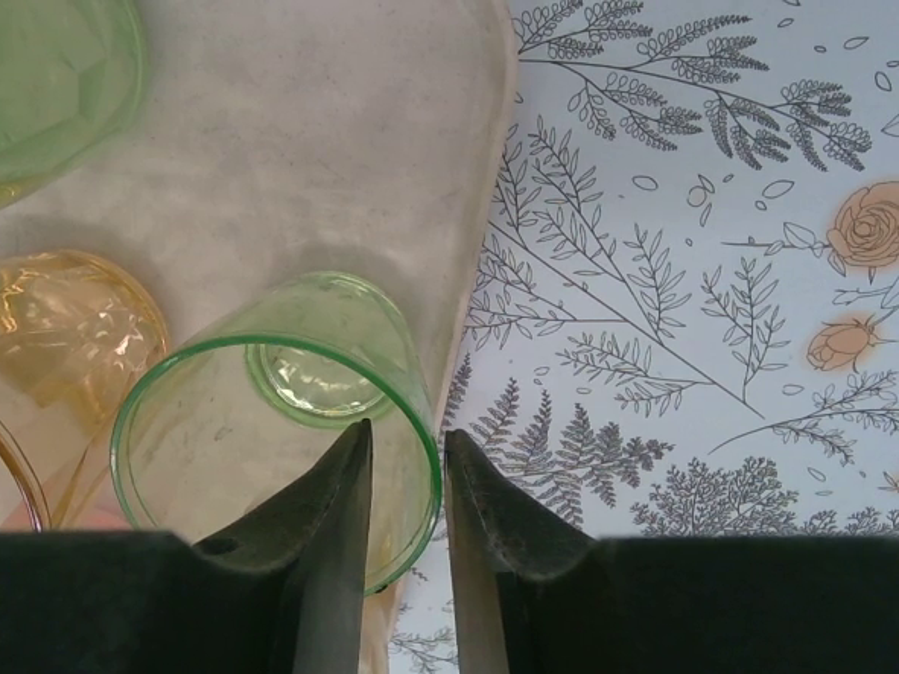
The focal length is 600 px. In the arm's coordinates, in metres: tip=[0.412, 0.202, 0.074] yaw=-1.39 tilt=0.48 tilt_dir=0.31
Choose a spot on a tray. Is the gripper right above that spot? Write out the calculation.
Tray: at (304, 136)
Spot straight below the gripper: (421, 356)
Error right in the image ≈ -0.035 m
Error up in the image ≈ 0.069 m
Image right, in the arm's axes = (cos(yaw), sin(yaw)) = (cos(-1.39), sin(-1.39)) = (0.180, -0.984)
Image up, in the arm's axes = (-sin(yaw), cos(yaw)) = (0.984, 0.180)
Move = error right * image right + error up * image up = -0.035 * (0.180, -0.984) + 0.069 * (0.984, 0.180) = (0.062, 0.047) m
Goal = tip + move = (0.412, 0.202) + (0.062, 0.047) = (0.474, 0.249) m
Length of the move = sqrt(0.062^2 + 0.047^2) = 0.078 m
Lined up (within 0.02 m)? 0.078 >= 0.02, so no
